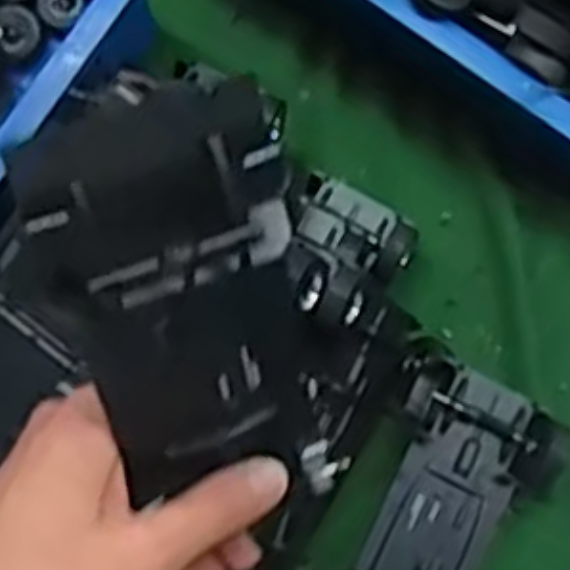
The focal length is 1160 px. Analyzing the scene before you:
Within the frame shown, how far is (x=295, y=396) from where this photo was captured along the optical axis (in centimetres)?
41.4

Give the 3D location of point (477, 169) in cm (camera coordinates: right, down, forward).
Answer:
(12.6, -7.6, 75.2)

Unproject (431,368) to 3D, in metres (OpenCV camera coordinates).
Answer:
(0.084, 0.048, 0.666)

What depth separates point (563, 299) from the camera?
2.339ft

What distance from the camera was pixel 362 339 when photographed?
25.56 inches

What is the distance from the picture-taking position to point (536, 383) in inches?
27.36

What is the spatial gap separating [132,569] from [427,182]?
42.4 cm

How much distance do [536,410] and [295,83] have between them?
10.53 inches

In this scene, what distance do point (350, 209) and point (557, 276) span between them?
137 millimetres

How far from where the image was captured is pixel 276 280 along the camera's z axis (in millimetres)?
380

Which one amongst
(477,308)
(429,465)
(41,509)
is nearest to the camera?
(41,509)

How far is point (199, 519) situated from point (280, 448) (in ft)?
0.13

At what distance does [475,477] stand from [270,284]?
319 mm

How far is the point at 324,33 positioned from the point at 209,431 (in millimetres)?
448

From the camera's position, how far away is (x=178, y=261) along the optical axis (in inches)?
13.36

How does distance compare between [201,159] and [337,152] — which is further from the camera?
[337,152]

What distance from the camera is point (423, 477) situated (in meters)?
0.65

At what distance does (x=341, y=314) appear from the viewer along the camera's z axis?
0.62 m

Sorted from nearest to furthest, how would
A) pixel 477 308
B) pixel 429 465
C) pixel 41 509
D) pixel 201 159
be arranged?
pixel 201 159, pixel 41 509, pixel 429 465, pixel 477 308

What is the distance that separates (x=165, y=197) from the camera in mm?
341

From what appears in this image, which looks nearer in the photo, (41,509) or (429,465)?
(41,509)

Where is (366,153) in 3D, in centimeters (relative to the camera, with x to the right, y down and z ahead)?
(5.3, -8.5, 75.2)
